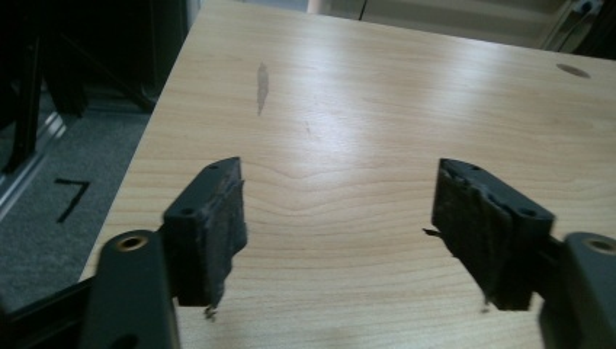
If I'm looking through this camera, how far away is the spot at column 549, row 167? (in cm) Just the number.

24.9

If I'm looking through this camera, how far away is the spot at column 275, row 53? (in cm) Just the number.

32.0

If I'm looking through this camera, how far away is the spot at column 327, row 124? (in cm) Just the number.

23.7

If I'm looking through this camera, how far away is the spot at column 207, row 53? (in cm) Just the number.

29.1

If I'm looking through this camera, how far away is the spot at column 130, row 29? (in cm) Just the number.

107.1

